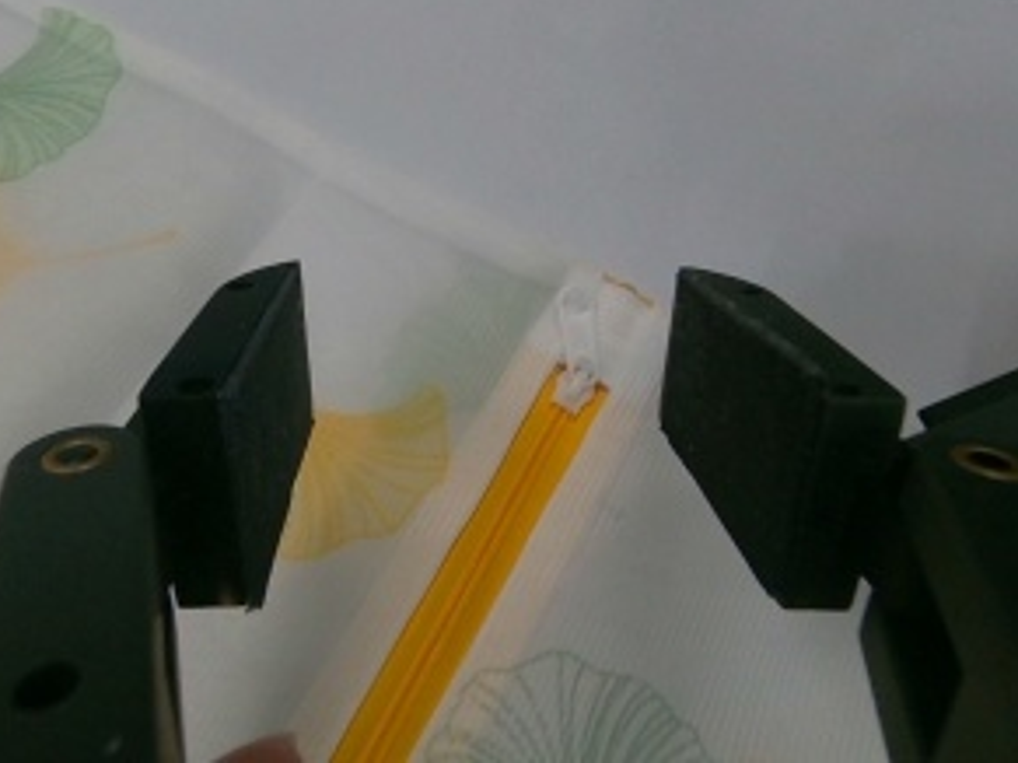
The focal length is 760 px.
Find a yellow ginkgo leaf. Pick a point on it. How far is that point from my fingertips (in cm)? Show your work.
Where the fingertips would meet: pixel (471, 310), depth ~ 10.8 cm
Yellow ginkgo leaf: pixel (379, 453), depth ~ 14.9 cm
Ahead = object depth - fingertip depth = 14.9 - 10.8 = 4.1 cm
Right of the fingertips ~ -1.6 cm
Down from the fingertips ~ 2.6 cm
Straight-line distance = sqrt(ahead**2 + right**2 + down**2) = sqrt(4.1**2 + (-1.6)**2 + 2.6**2) = 5.1 cm
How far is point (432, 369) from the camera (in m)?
0.159
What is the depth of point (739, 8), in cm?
23.9
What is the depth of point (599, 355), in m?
0.163
